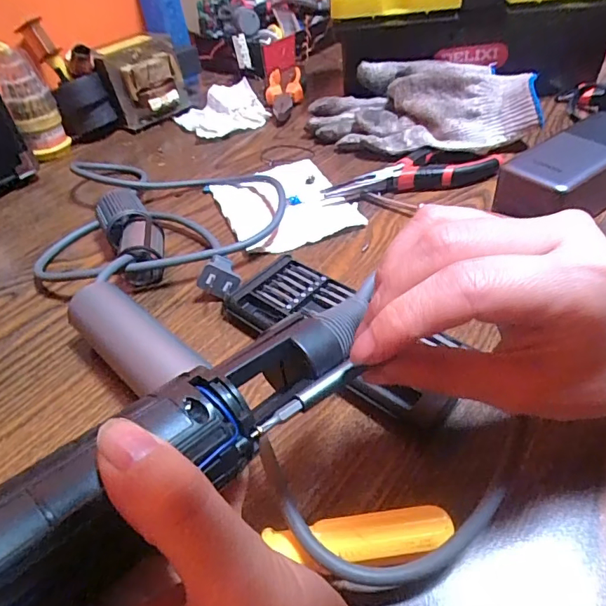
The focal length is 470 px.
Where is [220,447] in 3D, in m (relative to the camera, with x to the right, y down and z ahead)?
(-0.023, 0.039, 0.129)

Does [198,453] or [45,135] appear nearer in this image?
[198,453]

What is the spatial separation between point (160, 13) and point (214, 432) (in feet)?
2.13

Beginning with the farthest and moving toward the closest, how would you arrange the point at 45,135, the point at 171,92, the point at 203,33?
the point at 203,33, the point at 171,92, the point at 45,135

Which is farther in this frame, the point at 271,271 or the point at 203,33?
the point at 203,33

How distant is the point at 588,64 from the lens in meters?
0.50

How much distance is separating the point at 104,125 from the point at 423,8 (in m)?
0.37

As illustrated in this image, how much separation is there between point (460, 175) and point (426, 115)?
0.261ft

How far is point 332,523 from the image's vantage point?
20.5 cm

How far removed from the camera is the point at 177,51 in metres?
0.56

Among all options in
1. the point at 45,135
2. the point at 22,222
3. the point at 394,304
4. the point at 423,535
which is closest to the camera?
the point at 394,304

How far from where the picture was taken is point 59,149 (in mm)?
516

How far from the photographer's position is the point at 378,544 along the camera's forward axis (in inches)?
7.69

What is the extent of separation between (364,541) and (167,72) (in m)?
0.54

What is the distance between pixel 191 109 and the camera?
578 millimetres

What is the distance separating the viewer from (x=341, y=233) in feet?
1.26

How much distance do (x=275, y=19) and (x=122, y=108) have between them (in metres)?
0.28

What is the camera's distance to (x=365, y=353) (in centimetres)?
14.5

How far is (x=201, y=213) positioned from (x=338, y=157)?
15.5cm

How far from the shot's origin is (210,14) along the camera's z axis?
0.66 metres

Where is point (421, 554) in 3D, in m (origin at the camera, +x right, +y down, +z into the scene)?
(0.049, 0.103, 0.194)

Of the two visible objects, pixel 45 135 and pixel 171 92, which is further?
pixel 171 92

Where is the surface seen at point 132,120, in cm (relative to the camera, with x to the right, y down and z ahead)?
(-20.1, -21.4, 55.7)
